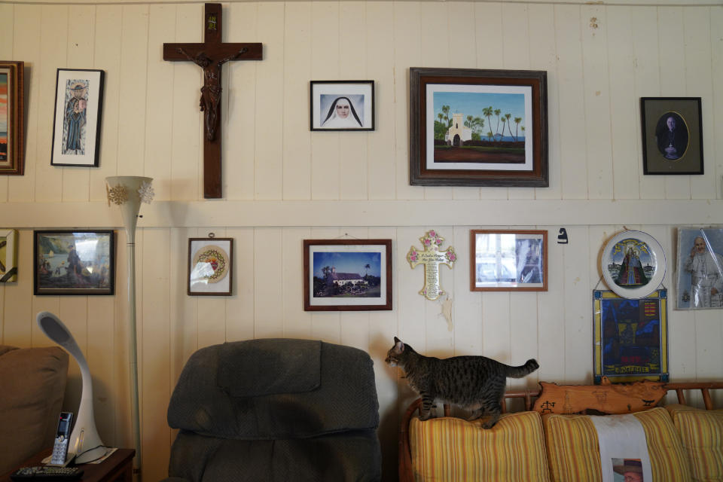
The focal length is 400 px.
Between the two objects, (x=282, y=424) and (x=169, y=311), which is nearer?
(x=282, y=424)

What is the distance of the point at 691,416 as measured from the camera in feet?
5.86

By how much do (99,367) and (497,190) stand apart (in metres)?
2.20

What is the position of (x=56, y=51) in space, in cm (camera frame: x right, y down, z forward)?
(-157, -97, 206)

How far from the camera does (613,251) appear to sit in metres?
2.04

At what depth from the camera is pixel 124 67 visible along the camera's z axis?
6.73ft

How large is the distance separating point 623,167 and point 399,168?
1178 millimetres

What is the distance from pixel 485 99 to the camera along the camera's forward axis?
80.9 inches

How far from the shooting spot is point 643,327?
80.4 inches

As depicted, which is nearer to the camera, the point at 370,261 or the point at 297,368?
the point at 297,368

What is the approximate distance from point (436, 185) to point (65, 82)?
1952 mm

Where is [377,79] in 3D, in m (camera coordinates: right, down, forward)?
(0.08, -0.83, 2.06)

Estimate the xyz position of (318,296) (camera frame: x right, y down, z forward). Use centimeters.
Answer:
(-22, 28, 201)

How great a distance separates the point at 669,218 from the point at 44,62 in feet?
10.9

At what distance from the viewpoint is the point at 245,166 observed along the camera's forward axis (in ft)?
6.70

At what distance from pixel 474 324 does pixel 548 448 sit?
611 mm

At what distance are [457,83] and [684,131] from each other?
1.23 metres

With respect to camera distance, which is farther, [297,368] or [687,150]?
[687,150]

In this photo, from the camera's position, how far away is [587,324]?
6.73 feet

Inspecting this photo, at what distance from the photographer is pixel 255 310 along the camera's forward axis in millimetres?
2014

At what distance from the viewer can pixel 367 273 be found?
6.57 ft
